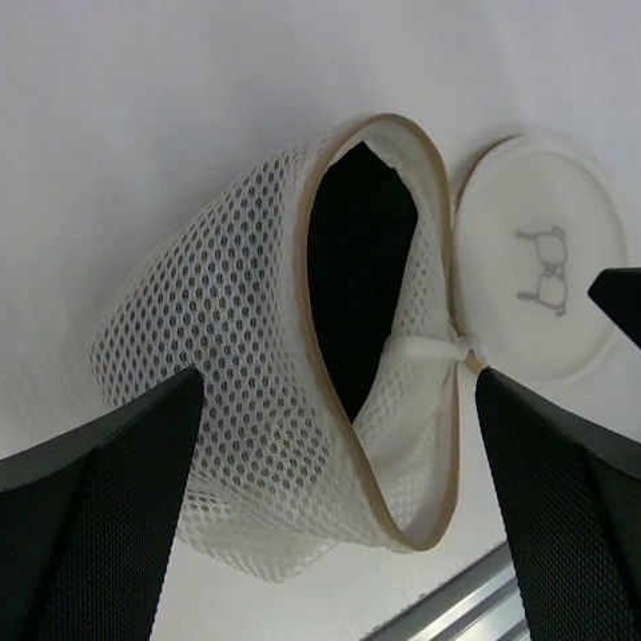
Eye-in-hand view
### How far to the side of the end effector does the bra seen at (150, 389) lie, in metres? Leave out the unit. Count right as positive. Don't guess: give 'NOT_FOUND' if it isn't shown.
NOT_FOUND

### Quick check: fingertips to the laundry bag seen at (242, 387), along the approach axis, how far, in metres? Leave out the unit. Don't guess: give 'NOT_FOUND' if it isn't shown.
0.011

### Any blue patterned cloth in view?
No.

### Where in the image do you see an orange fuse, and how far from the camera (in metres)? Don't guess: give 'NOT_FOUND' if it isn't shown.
NOT_FOUND

